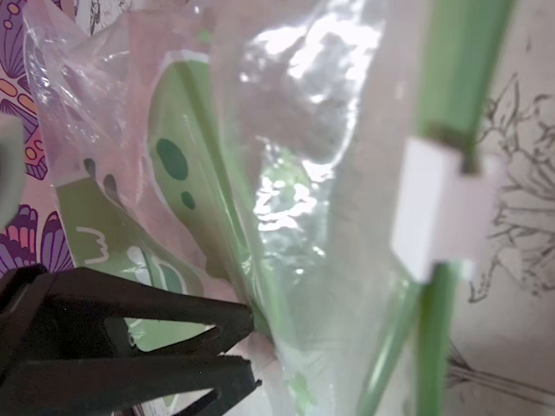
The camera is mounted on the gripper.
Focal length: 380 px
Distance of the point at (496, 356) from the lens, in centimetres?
Roughly 8 cm.
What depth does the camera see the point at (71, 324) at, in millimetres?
It's 170 mm away.
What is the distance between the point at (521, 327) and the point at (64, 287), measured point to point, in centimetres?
Roughly 17 cm in a straight line.
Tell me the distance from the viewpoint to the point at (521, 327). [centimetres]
The depth is 8 cm.
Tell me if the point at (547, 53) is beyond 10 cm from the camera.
No
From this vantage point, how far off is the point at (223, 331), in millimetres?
Looks like 177 mm.
